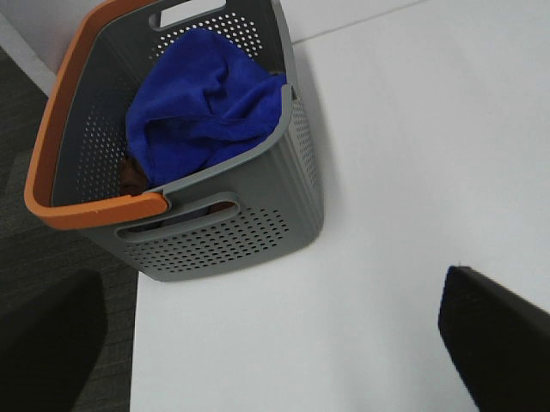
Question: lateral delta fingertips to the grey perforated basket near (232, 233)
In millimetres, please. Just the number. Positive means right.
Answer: -36

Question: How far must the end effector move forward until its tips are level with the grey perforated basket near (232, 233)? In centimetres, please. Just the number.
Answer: 27.2

